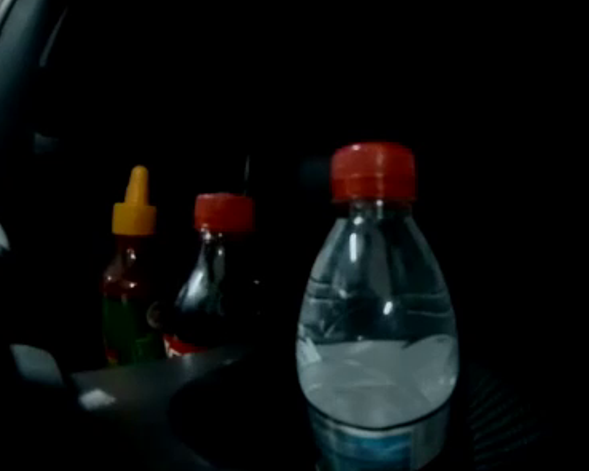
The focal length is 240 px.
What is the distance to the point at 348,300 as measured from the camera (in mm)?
67

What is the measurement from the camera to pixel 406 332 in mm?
58

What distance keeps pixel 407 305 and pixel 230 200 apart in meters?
0.084

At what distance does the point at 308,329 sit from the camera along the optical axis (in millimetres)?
75

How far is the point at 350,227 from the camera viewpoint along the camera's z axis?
0.249ft

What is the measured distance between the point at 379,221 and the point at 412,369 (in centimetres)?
4.5

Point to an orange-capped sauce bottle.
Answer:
[130,278]

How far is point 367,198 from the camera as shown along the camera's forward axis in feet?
0.233

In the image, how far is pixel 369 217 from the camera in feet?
0.236

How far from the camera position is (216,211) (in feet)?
0.353

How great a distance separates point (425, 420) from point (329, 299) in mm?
47

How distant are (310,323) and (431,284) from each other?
4.0 cm

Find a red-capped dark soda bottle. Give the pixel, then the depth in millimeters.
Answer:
[217,278], 112 millimeters

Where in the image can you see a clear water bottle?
(377, 348)

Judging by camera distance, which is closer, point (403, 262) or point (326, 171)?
point (403, 262)

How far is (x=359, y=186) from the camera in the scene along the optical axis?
0.071 m

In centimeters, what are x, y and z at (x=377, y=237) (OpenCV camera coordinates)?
(2.4, 0.1, 6.8)

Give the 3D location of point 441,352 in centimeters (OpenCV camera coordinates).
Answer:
(4.0, 3.5, 5.7)
